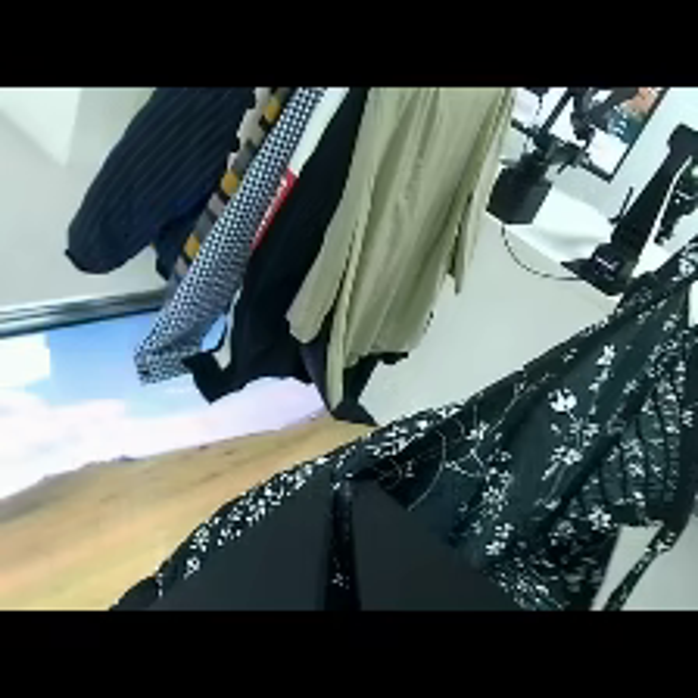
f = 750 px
> For this image, determine the depth of point [472, 587].
A) 6.4 centimetres
B) 3.8 centimetres
C) 10.7 centimetres
C)
> I'd like the distance from the camera to point [468, 584].
A) 20.1 centimetres
B) 10.8 centimetres
B)
> Estimate the distance that separates point [472, 587] and point [468, 584].
0.1 centimetres.
